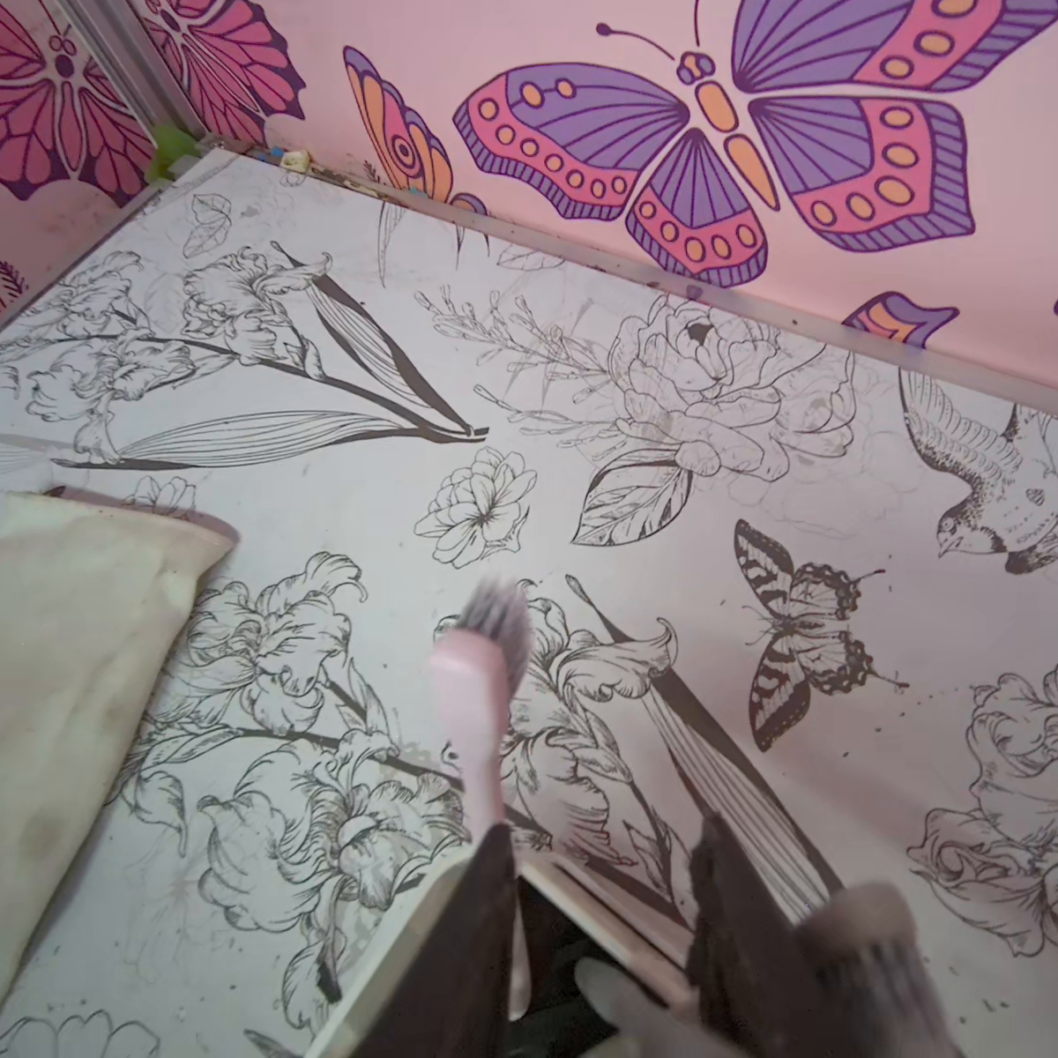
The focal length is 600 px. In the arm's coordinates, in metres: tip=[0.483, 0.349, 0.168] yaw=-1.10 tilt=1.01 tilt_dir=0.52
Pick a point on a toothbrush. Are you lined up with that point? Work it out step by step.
Toothbrush: at (482, 651)
Where the gripper would land, going straight down: (641, 886)
Error right in the image ≈ -0.015 m
Error up in the image ≈ 0.020 m
Image right, in the arm's axes = (cos(yaw), sin(yaw)) = (cos(-1.10), sin(-1.10)) = (0.454, -0.891)
Image up, in the arm's axes = (-sin(yaw), cos(yaw)) = (0.891, 0.454)
Move = error right × image right + error up × image up = -0.015 × (0.454, -0.891) + 0.020 × (0.891, 0.454) = (0.011, 0.022) m
New position = tip + move = (0.483, 0.349) + (0.011, 0.022) = (0.494, 0.371) m
Distance to move = √(0.011² + 0.022²) = 0.025 m
Lined up (within 0.02 m)? 0.025 ≥ 0.02, so no
